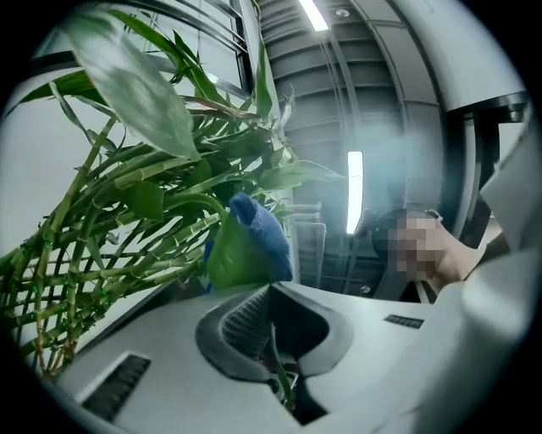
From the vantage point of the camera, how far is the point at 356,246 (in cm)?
245.8

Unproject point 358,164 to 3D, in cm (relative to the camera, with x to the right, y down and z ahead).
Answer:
(136.0, -82.3, 167.6)

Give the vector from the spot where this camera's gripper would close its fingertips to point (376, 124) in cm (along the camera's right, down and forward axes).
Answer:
(173.3, -158.9, 136.2)

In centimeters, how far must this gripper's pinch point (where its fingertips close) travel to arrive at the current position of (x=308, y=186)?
254.9

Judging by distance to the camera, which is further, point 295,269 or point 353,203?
point 295,269

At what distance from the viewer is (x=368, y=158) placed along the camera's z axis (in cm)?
176.3

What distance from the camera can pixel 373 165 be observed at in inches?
69.69

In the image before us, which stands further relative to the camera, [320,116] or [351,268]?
[351,268]

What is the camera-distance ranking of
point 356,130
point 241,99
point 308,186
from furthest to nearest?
point 308,186, point 356,130, point 241,99

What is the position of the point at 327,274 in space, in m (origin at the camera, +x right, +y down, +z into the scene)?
(1.500, 1.528, 3.079)

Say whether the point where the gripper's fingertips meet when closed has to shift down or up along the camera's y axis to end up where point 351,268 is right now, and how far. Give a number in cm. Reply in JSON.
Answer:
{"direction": "down", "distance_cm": 120.4}

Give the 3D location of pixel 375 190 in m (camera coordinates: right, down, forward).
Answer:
(1.885, -0.482, 1.905)

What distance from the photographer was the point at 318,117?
184.9cm

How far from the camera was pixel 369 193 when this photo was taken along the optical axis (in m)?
1.98

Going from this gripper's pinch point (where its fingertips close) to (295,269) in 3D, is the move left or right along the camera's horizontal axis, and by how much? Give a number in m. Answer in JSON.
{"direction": "right", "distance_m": 0.604}

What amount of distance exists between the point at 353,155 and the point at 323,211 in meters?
1.22

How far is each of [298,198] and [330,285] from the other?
103.69 inches

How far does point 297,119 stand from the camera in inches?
78.94

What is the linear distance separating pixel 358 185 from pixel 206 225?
7.519 feet

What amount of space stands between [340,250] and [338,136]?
2343 millimetres

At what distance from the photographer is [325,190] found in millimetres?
2330

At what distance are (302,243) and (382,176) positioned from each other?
2.18m

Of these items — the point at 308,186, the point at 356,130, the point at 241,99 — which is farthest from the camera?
the point at 308,186

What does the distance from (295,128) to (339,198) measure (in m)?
1.57

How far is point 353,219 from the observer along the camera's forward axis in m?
2.08

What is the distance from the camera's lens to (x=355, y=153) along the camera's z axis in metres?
1.62

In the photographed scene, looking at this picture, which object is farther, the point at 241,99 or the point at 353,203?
the point at 353,203
